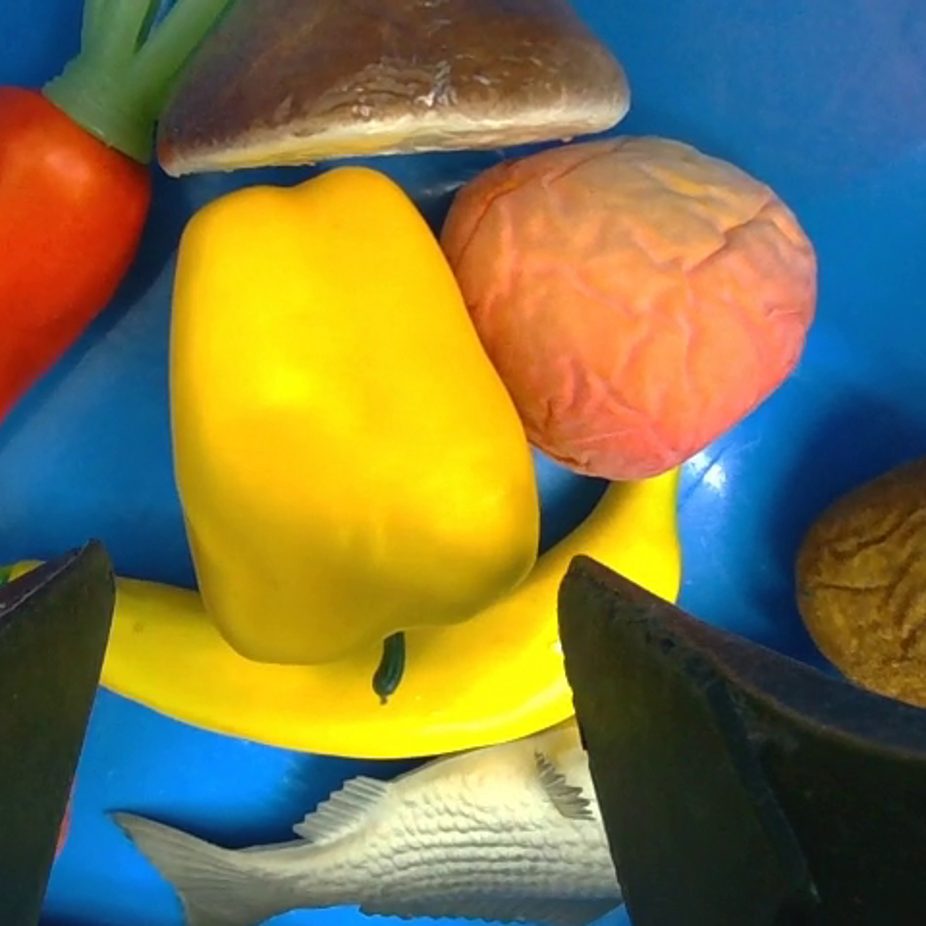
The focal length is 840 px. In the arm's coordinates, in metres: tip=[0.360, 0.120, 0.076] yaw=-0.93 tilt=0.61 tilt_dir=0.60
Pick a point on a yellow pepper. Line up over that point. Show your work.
Yellow pepper: at (354, 458)
Going straight down, the gripper lands at: (331, 575)
Gap right in the image ≈ 0.004 m
Gap up in the image ≈ 0.024 m
Image right, in the arm's axes = (cos(yaw), sin(yaw)) = (cos(-0.93), sin(-0.93)) = (0.598, -0.802)
Image up, in the arm's axes = (-sin(yaw), cos(yaw)) = (0.802, 0.598)
Move = gap right × image right + gap up × image up = 0.004 × (0.598, -0.802) + 0.024 × (0.802, 0.598) = (0.022, 0.011) m
New position = tip + move = (0.360, 0.120) + (0.022, 0.011) = (0.382, 0.131) m
Length of the move = √(0.022² + 0.011²) = 0.025 m
Lined up already (within 0.02 m)? 0.025 ≥ 0.02, so no
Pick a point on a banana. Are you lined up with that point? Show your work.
Banana: at (485, 693)
Going straight down, the gripper lands at: (331, 575)
Gap right in the image ≈ 0.033 m
Gap up in the image ≈ -0.037 m
Image right, in the arm's axes = (cos(yaw), sin(yaw)) = (cos(-0.93), sin(-0.93)) = (0.598, -0.802)
Image up, in the arm's axes = (-sin(yaw), cos(yaw)) = (0.802, 0.598)
Move = gap right × image right + gap up × image up = 0.033 × (0.598, -0.802) + (-0.037) × (0.802, 0.598) = (-0.010, -0.049) m
New position = tip + move = (0.360, 0.120) + (-0.010, -0.049) = (0.350, 0.071) m
Length of the move = √((-0.010)² + (-0.049)²) = 0.050 m
Lined up (within 0.02 m)? 0.050 ≥ 0.02, so no
